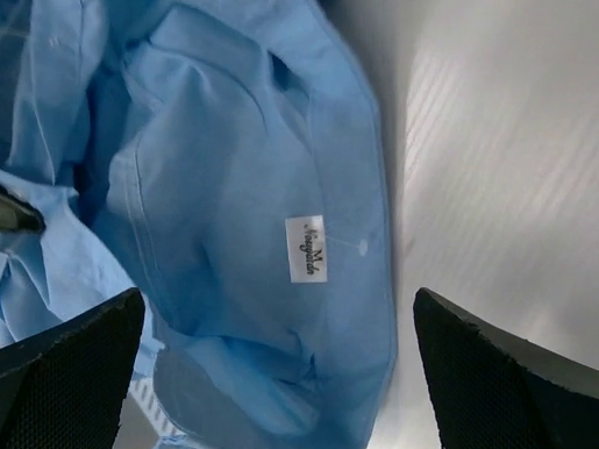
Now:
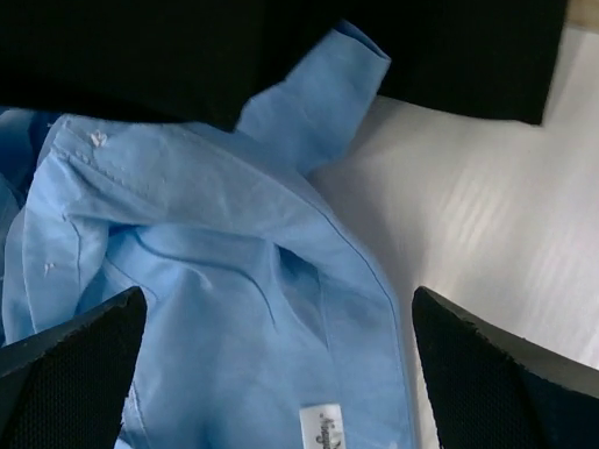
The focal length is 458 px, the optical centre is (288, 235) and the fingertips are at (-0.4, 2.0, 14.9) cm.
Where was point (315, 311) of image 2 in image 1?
[303, 122]
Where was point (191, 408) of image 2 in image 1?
[188, 211]
